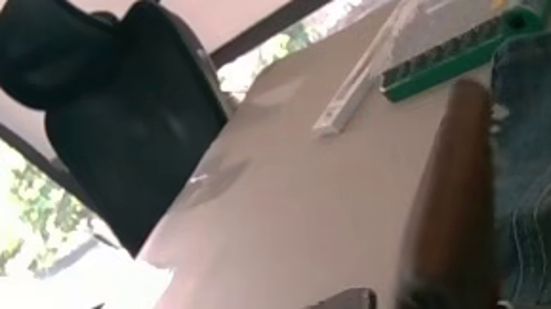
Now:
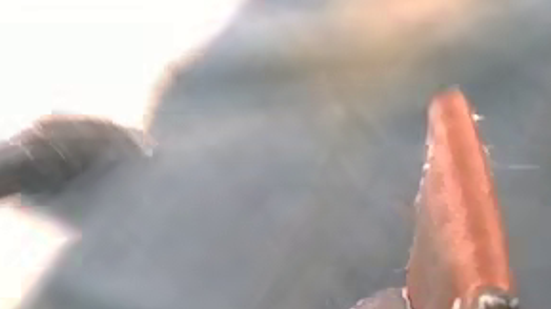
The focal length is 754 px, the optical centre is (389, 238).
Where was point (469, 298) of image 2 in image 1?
moved
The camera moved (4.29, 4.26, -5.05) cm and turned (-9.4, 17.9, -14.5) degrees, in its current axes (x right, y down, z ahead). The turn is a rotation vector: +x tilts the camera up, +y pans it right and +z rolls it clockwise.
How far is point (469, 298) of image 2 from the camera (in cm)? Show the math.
In image 1: it moved, so can't triangulate
Depth ≈ 6.9 cm
